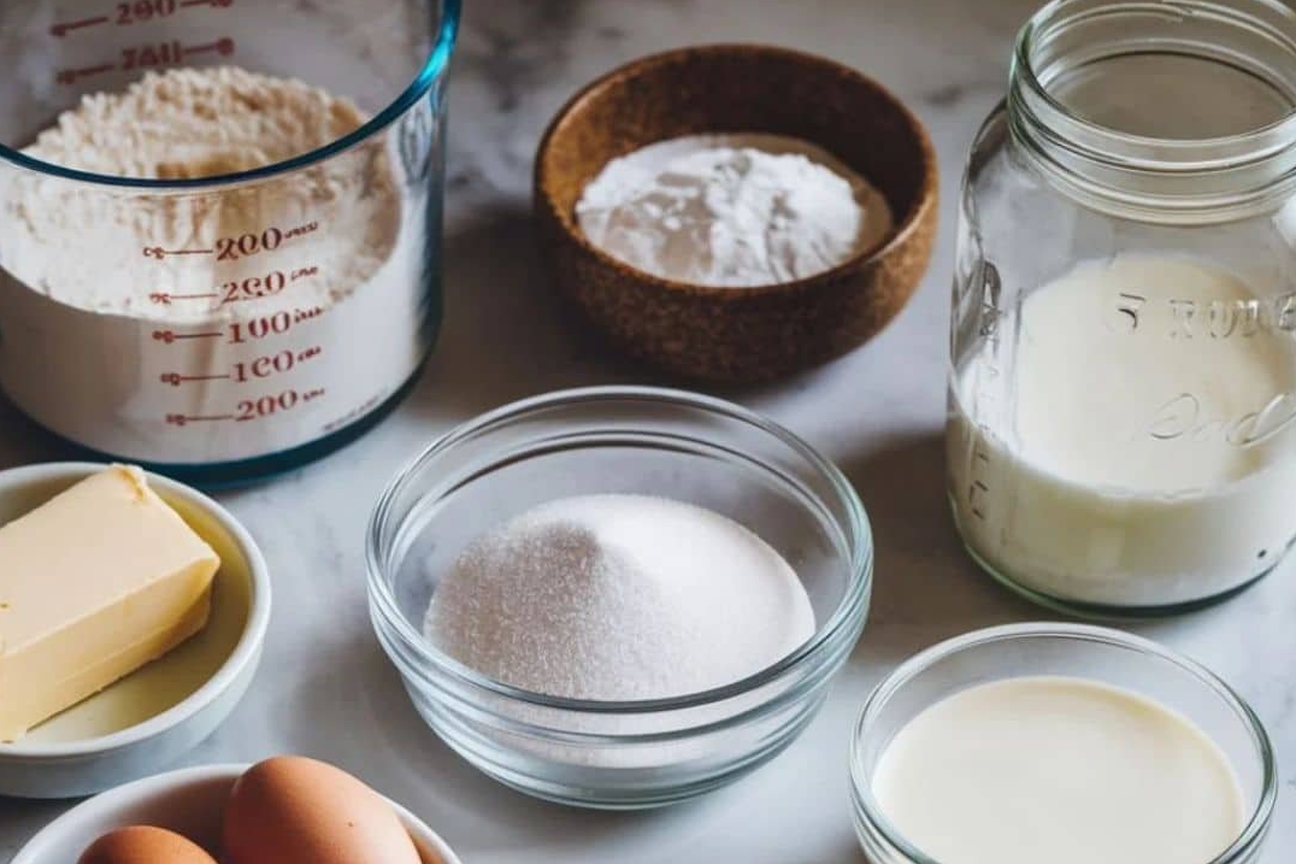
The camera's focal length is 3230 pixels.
Q1. Say the depth of the clear glass bowl @ [618, 464]. A rough figure will do.
A1. 985 mm.

Q2. Say the depth of the cork bowl @ [737, 106]. A rough figure will do.
A2. 1081 mm.

Q3. Say the depth of the brown egg @ [322, 848]. A rough figure will do.
A3. 813 mm.

Q4. Say the depth of the spot at pixel [489, 164]. A rough figure will do.
A4. 1116 mm.

Q5. Say the depth of the spot at pixel [475, 452]. A rough figure will do.
A5. 970 mm.

